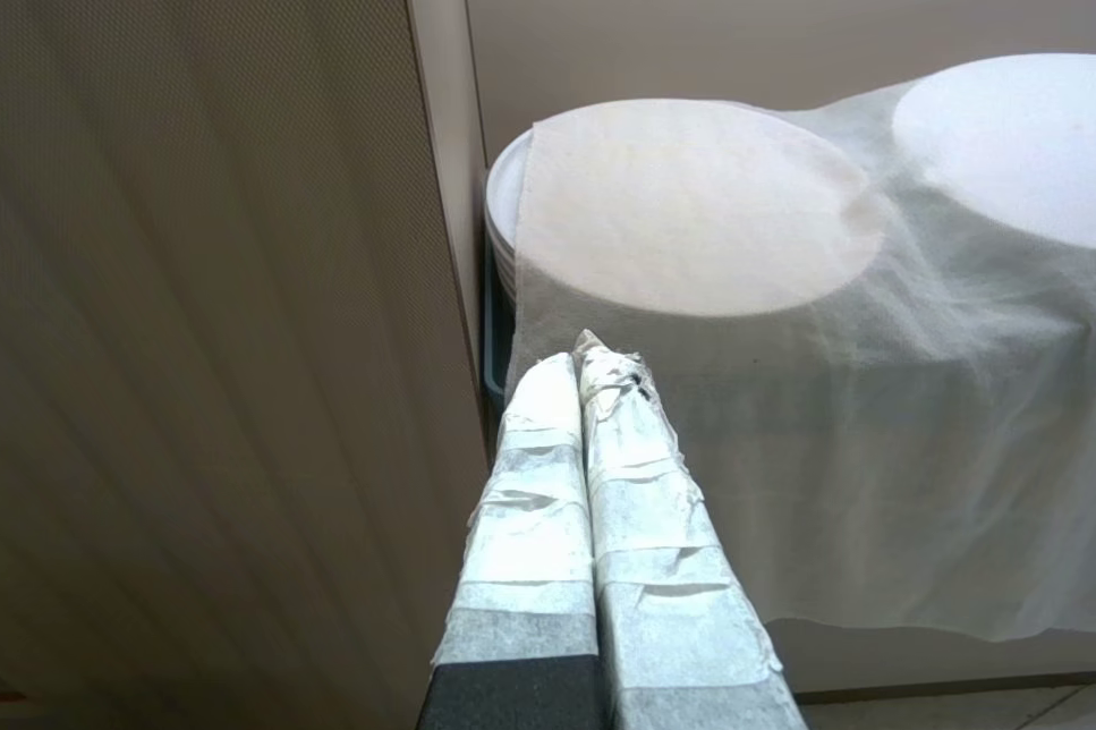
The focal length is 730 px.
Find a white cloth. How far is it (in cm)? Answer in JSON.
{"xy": [956, 423], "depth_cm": 40.3}
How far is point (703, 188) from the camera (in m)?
0.444
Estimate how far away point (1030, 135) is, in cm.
45.9
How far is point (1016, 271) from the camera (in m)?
0.398
